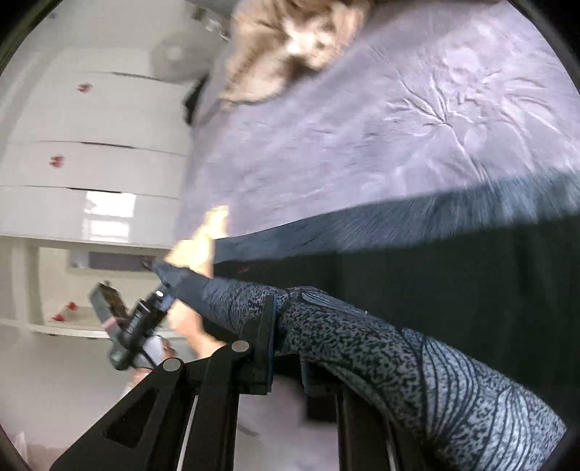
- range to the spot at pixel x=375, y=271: 17 centimetres
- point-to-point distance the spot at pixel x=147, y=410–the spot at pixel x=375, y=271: 18 centimetres
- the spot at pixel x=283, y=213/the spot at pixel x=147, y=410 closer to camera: The spot at pixel x=147, y=410
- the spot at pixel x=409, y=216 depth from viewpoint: 15 centimetres
